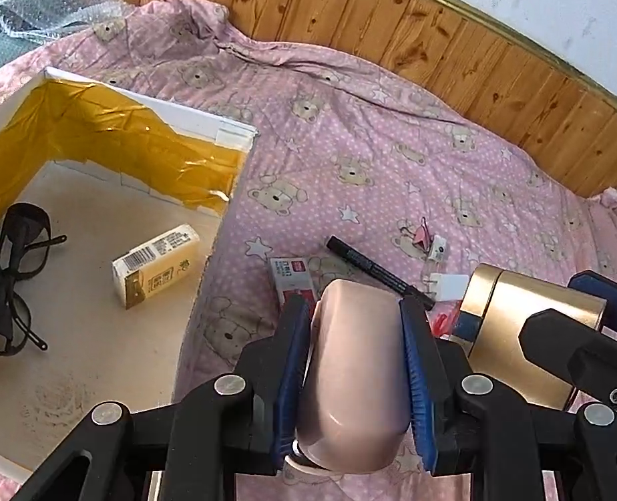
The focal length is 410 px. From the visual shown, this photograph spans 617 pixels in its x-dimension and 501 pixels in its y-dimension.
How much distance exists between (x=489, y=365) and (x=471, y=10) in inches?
24.42

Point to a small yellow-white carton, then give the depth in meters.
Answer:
(159, 266), 0.313 meters

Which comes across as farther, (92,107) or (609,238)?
(609,238)

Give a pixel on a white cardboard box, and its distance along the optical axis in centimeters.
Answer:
[219, 132], 34.1 centimeters

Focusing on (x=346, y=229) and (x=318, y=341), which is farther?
(x=346, y=229)

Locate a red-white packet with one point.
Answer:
(296, 282)

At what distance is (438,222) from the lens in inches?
21.04

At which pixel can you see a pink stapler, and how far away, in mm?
(352, 389), 90 mm

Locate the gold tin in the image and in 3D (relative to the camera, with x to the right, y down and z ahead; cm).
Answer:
(505, 316), at (6.7, 2.5, 13.0)

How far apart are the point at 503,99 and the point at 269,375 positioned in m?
0.719

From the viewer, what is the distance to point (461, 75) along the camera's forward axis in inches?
24.60

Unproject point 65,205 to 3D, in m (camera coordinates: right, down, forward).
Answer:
(-0.246, -0.037, 0.360)

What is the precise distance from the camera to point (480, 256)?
1.706 feet

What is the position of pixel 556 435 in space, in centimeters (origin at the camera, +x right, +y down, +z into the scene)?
(4.8, 3.9, 6.6)

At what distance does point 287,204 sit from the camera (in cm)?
47.0

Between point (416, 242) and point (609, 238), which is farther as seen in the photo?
point (609, 238)

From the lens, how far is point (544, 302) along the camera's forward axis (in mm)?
121

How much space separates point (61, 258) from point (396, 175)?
0.443 meters

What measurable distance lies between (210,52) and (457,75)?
0.421 meters

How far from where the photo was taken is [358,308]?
4.36 inches

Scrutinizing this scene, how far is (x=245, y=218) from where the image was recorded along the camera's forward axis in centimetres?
43.6

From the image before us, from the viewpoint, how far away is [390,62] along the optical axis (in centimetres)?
63.2
